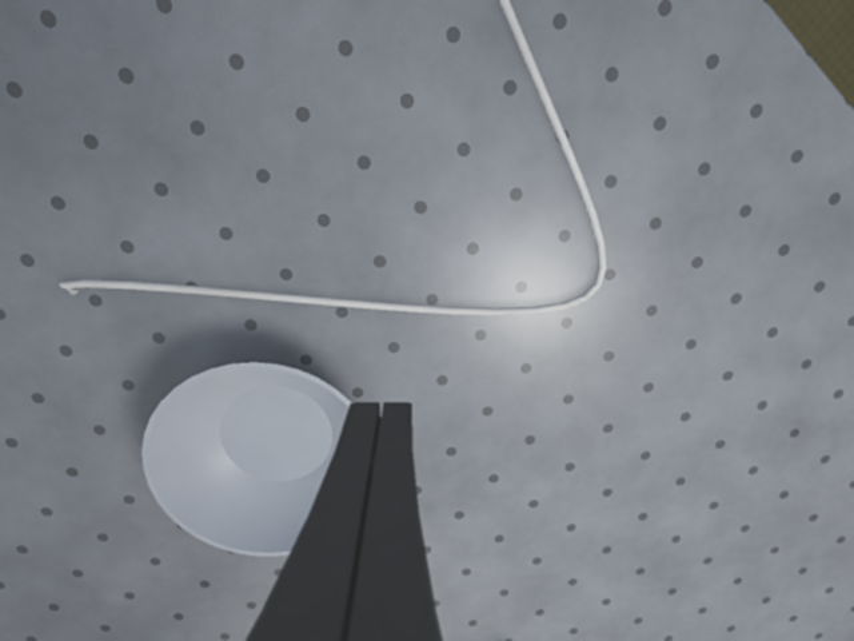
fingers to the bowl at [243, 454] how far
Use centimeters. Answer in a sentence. The fingertips are 24.2 cm from the bowl.
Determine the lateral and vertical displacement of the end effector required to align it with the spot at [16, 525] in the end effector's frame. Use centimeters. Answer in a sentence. Shift it 27.5 cm left and 19.9 cm down.
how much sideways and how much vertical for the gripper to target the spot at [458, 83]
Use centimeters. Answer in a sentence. Go 2.9 cm right and 7.8 cm up.
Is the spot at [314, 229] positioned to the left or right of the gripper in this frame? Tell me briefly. Hmm, left.
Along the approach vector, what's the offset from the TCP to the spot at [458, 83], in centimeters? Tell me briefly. Still 19.0 cm.
